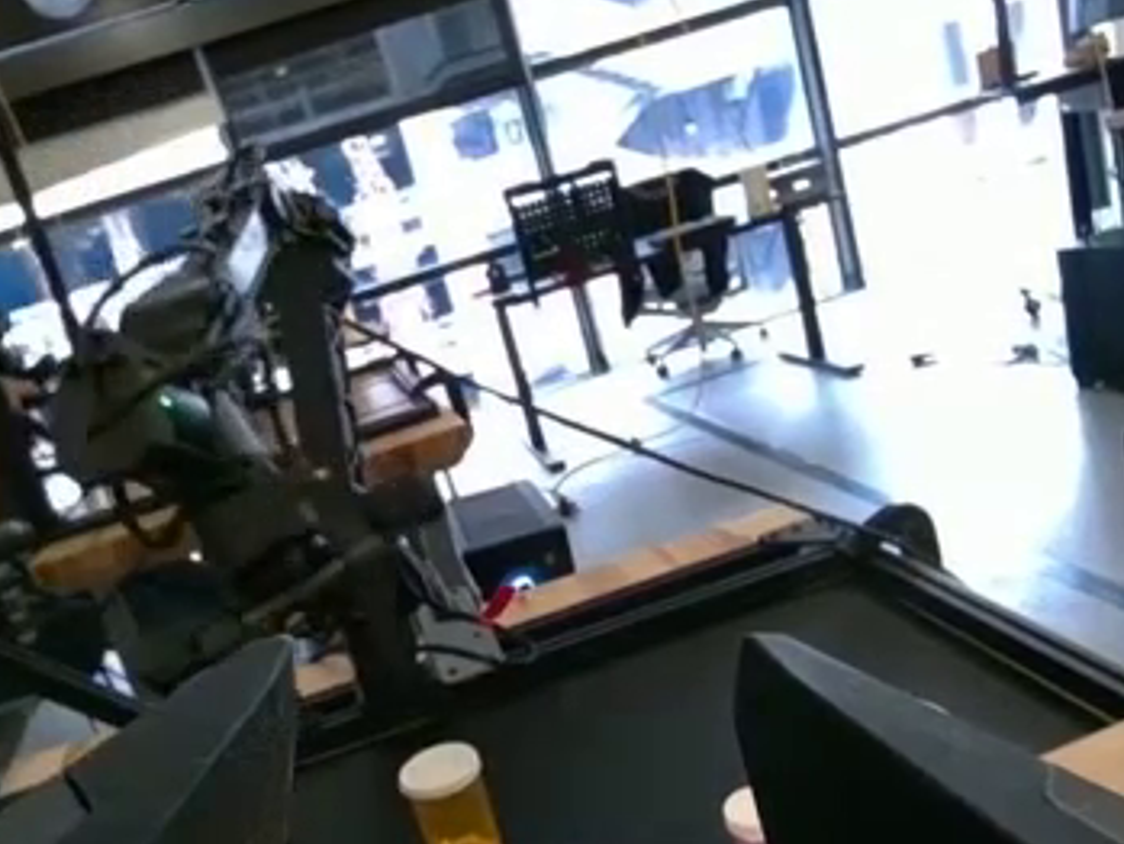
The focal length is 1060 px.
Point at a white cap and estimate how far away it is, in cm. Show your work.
Position in the image: (442, 768)
Opposite edges: (399, 786), (478, 759)
Apparent size = √((478 - 399)² + (786 - 759)²) = 83 px
True size ≈ 4.6 cm
Distance from the camera = focal length · true size / apparent size = 1060 · 4.6 / 83 = 58.7 cm
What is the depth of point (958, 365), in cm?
343.8
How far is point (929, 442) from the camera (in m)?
2.922
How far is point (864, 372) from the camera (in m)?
3.654
